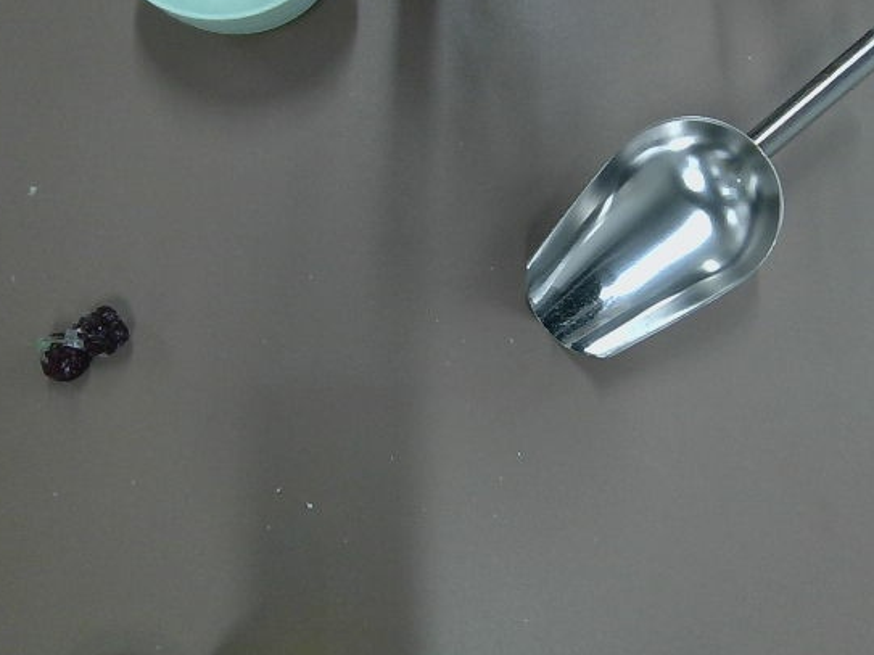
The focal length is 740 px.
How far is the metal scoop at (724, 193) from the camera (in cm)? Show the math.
Real size ≈ 9.0 cm
Opposite edges: (678, 117), (765, 259)
Apparent size = √((765 - 678)² + (259 - 117)²) = 167 px
Depth = focal length · real size / apparent size = 740 · 9.0 / 167 = 39.9 cm
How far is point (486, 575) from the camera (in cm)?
40.3
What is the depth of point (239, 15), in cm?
40.0
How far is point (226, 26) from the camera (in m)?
0.413
